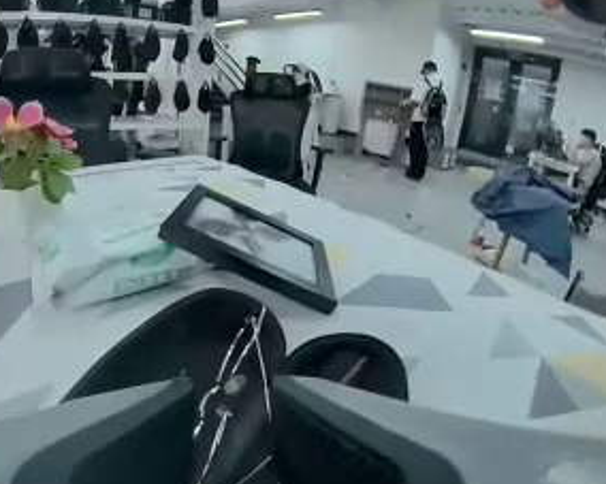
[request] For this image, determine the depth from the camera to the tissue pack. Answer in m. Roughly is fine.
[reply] 0.2
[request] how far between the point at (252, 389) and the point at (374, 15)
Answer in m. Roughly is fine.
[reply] 6.1
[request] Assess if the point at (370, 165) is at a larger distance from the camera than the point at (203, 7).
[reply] yep
